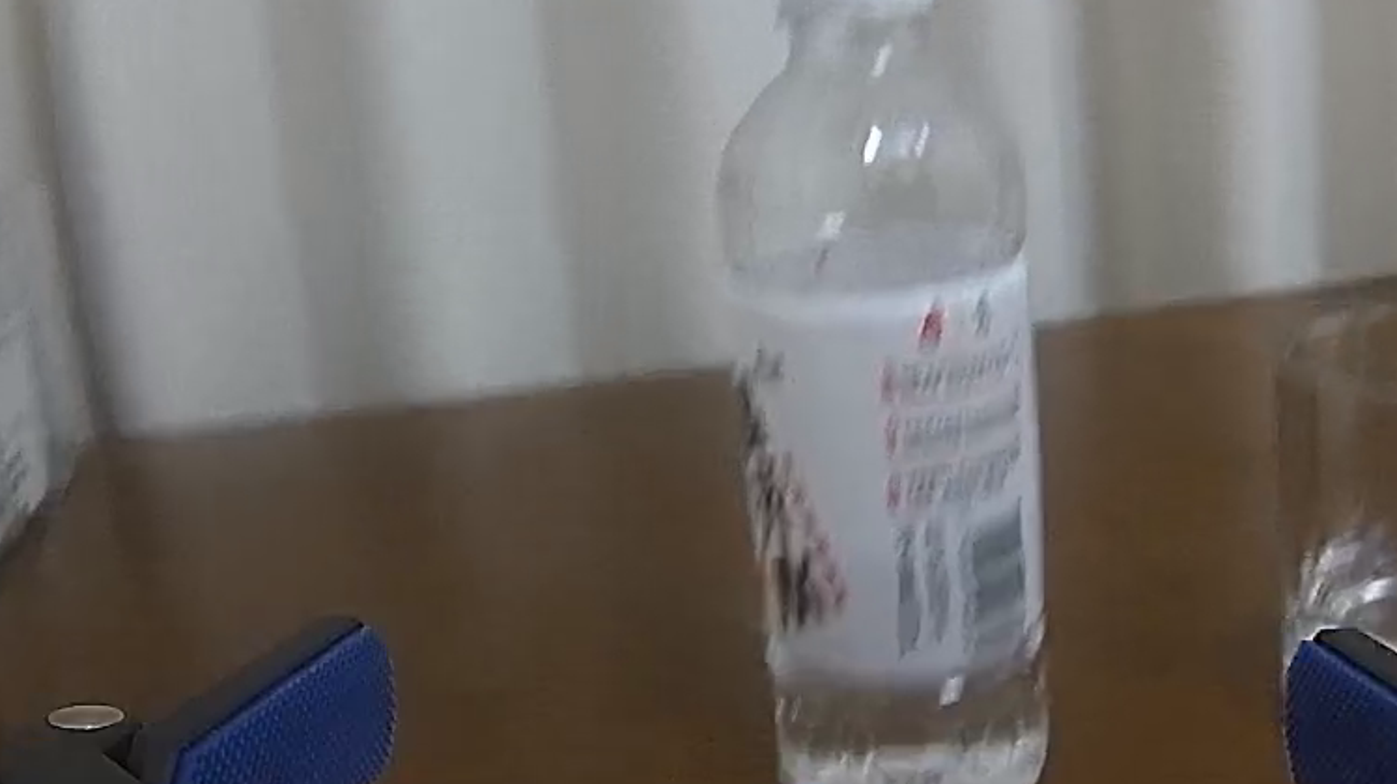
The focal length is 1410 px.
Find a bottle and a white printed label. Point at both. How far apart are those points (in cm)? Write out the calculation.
Bottle: at (871, 187), depth: about 24.8 cm
White printed label: at (891, 458), depth: about 25.0 cm
Gap in the image plane: about 4.8 cm
Depth gap = 25.0 - 24.8 = 0.2 cm
Total distance = sqrt(gap in the image plane^2 + depth gap^2) = sqrt(4.8^2 + 0.2^2) = 4.8 cm
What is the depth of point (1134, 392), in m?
0.561
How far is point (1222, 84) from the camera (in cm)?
67.9
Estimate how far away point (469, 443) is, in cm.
55.6
